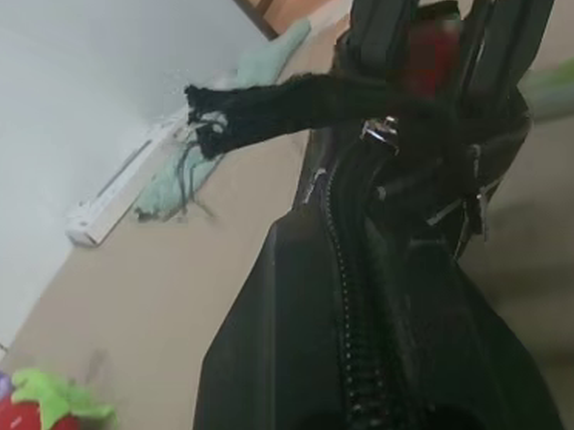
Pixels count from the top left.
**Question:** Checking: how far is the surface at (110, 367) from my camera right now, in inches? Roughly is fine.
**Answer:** roughly 17in

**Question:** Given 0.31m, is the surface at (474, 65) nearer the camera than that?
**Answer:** yes

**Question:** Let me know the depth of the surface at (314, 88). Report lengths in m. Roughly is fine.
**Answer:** roughly 0.10m

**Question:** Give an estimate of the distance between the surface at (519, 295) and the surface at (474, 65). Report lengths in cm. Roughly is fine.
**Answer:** roughly 12cm

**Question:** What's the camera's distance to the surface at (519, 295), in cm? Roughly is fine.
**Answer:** roughly 22cm

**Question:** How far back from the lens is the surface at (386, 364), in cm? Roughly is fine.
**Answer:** roughly 6cm

